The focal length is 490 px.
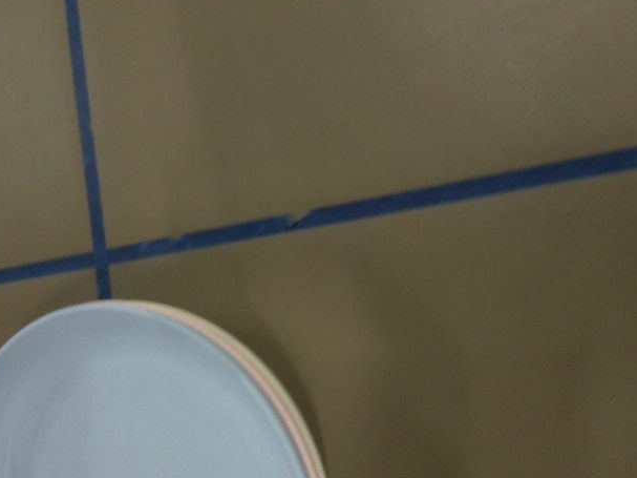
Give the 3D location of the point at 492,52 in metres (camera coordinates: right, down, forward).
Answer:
(0.088, -0.094, 0.243)

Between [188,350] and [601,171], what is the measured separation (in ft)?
0.746

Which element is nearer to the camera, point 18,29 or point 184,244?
point 184,244

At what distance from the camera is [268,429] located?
0.254 m

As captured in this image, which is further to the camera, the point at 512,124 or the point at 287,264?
the point at 287,264

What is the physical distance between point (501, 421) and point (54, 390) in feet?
0.828

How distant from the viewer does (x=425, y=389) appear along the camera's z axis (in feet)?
0.811

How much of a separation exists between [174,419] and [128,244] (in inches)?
4.28

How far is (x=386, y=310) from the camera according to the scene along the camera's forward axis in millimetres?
254

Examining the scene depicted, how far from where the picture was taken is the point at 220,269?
0.926ft

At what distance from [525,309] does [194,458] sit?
0.636 feet

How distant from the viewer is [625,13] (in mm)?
226

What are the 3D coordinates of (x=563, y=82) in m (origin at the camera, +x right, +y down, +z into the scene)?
(0.118, -0.076, 0.234)

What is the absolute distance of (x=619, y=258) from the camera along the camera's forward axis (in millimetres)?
224

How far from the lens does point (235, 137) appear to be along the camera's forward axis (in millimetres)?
283

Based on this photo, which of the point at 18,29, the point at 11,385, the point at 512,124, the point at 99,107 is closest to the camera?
the point at 512,124

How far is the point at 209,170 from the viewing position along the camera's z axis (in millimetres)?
287

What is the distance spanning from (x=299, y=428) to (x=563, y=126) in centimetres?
19.5

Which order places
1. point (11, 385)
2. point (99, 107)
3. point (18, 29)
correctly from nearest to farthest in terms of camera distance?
point (11, 385) < point (99, 107) < point (18, 29)

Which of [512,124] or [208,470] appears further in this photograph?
[208,470]

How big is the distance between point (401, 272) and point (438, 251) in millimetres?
22

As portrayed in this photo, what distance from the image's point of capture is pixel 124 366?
0.924 ft

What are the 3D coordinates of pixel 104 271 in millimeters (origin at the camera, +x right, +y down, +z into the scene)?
(-134, 20, 305)
